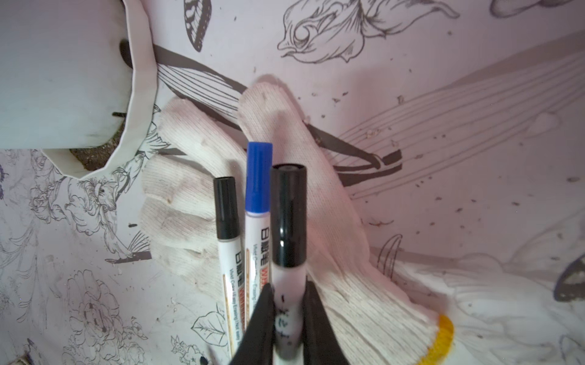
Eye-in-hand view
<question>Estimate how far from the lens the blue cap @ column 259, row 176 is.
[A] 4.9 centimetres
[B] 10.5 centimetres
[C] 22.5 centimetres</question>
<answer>B</answer>
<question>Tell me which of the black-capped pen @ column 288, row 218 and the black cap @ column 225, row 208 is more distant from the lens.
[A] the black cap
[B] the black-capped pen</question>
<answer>A</answer>
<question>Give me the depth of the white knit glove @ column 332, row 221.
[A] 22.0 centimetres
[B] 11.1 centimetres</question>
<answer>B</answer>
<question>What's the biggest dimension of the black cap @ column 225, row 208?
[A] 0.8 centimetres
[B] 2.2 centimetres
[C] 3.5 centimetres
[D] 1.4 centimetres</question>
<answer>C</answer>
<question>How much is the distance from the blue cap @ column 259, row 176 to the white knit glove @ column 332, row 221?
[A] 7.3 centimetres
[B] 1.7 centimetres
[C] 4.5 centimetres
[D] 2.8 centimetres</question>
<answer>C</answer>
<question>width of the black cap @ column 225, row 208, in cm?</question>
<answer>1.3 centimetres.</answer>
